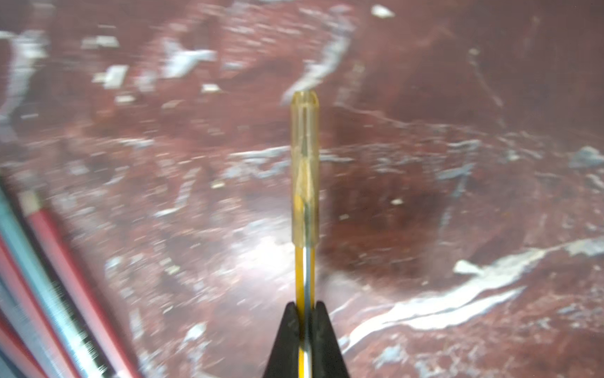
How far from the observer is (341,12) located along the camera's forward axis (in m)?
0.09

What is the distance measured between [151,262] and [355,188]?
0.12m

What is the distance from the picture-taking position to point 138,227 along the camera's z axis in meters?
0.14

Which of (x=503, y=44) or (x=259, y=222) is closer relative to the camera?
(x=503, y=44)

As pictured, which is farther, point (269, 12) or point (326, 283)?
point (326, 283)

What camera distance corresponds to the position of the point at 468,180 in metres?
0.09

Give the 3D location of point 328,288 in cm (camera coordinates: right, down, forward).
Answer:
(1.3, 4.6, 11.9)

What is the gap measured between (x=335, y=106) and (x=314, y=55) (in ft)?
0.07

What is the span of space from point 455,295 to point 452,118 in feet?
0.23

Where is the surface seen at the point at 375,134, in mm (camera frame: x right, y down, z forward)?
(30, -21, 95)

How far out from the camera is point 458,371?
0.377ft

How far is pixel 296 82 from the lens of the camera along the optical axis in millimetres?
97

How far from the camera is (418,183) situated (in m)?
0.10

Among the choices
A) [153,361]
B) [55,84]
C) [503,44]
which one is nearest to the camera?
[503,44]

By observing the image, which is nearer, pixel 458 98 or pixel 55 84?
pixel 458 98

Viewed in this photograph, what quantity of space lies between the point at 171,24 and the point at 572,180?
169mm

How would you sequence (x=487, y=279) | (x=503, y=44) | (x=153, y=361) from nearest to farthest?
(x=503, y=44) < (x=487, y=279) < (x=153, y=361)

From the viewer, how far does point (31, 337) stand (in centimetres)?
18.5

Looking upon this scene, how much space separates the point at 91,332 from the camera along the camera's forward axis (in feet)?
0.56

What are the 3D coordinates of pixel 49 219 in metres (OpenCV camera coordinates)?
(-0.159, 0.018, 0.152)

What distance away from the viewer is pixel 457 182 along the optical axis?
0.305ft

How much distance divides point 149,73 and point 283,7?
6.9 cm

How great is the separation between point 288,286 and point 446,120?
3.94 inches
